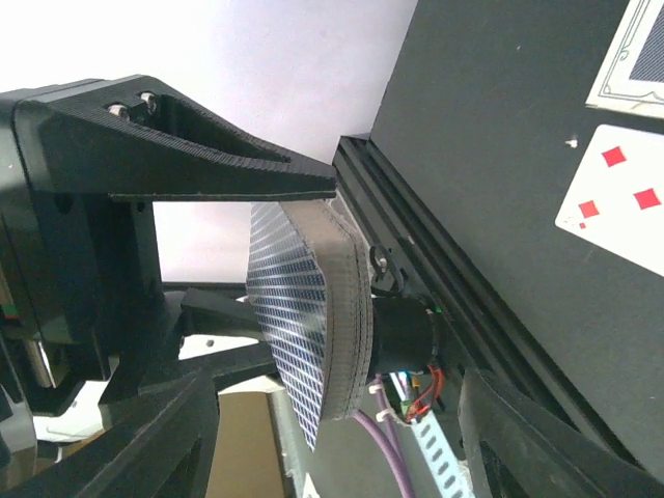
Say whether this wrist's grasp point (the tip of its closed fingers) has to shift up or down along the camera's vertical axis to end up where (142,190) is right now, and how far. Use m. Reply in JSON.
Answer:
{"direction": "up", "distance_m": 0.049}

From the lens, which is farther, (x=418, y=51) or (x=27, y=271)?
(x=418, y=51)

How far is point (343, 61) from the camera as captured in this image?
1.604ft

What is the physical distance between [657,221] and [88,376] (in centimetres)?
25.9

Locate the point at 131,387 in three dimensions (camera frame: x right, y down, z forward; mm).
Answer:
(-67, 47, 138)

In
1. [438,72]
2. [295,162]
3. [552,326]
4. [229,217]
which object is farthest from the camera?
[229,217]

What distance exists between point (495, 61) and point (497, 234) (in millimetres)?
132

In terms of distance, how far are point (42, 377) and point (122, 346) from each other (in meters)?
0.025

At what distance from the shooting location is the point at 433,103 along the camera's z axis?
14.83 inches

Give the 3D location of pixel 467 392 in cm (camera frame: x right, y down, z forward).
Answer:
(3.1, 3.2, 9.1)

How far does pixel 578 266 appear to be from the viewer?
23.7 cm

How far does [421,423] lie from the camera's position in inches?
14.31

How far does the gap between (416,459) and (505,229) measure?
0.223m

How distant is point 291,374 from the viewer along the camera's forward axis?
13.0cm

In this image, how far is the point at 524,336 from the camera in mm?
273

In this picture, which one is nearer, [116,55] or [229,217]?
[116,55]

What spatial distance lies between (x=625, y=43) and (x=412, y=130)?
0.719ft

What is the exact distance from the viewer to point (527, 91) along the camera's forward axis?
0.277 m

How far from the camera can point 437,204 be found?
364 millimetres

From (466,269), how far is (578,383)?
0.384 feet

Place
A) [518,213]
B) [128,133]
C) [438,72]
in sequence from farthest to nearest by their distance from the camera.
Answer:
[438,72], [518,213], [128,133]

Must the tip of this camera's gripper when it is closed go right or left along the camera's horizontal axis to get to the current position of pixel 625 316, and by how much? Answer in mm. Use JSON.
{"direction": "right", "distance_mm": 154}

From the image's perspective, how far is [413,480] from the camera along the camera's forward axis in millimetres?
368

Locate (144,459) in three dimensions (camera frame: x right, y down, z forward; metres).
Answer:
(-0.028, 0.032, 0.061)

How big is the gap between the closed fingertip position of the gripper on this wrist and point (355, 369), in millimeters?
14

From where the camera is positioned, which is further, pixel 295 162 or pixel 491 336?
pixel 491 336

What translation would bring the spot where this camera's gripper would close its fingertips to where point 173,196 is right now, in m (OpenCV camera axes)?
(-0.044, -0.048, 0.014)
